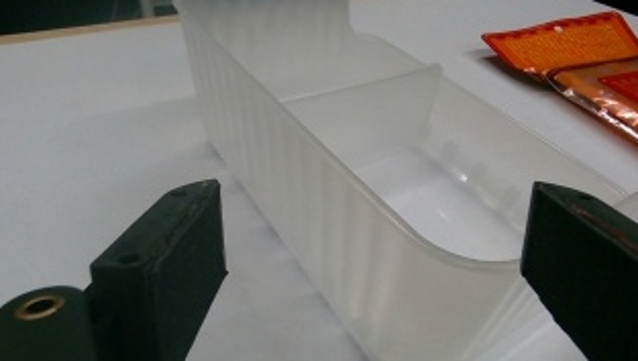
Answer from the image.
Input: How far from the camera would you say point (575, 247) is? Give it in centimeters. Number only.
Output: 8.1
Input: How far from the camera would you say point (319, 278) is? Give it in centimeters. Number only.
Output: 20.2
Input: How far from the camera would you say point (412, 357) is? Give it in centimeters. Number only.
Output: 16.1
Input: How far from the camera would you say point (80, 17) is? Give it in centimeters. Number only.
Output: 151.7
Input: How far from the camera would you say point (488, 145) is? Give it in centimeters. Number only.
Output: 26.5
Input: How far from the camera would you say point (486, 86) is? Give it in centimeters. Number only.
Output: 38.9
